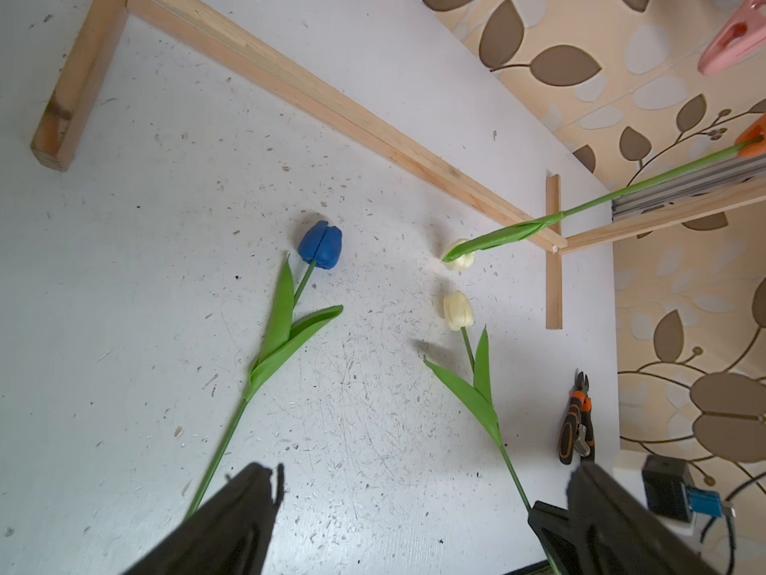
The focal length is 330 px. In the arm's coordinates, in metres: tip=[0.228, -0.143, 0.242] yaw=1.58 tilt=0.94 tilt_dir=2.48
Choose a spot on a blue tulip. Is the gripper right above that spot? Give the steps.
Blue tulip: pixel (322, 244)
Where the gripper would land: (241, 410)
Error right in the image ~ 0.046 m
Error up in the image ~ 0.136 m
Image right, in the arm's axes = (cos(yaw), sin(yaw)) = (cos(1.58), sin(1.58)) = (-0.009, 1.000)
Image up, in the arm's axes = (-sin(yaw), cos(yaw)) = (-1.000, -0.009)
Move = error right * image right + error up * image up = 0.046 * (-0.009, 1.000) + 0.136 * (-1.000, -0.009) = (-0.136, 0.045) m
Target = tip + move = (0.228, -0.143) + (-0.136, 0.045) = (0.092, -0.098) m
Distance to move = sqrt((-0.136)**2 + 0.045**2) = 0.143 m
Lined up (within 0.02 m)? 0.143 >= 0.02, so no
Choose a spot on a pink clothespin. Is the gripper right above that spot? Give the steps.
Pink clothespin: pixel (750, 27)
Where the gripper would land: (241, 410)
Error right in the image ~ 0.201 m
Error up in the image ~ 0.225 m
Image right, in the arm's axes = (cos(yaw), sin(yaw)) = (cos(1.58), sin(1.58)) = (-0.009, 1.000)
Image up, in the arm's axes = (-sin(yaw), cos(yaw)) = (-1.000, -0.009)
Move = error right * image right + error up * image up = 0.201 * (-0.009, 1.000) + 0.225 * (-1.000, -0.009) = (-0.227, 0.199) m
Target = tip + move = (0.228, -0.143) + (-0.227, 0.199) = (0.001, 0.056) m
Distance to move = sqrt((-0.227)**2 + 0.199**2) = 0.302 m
Lined up (within 0.02 m)? 0.302 >= 0.02, so no
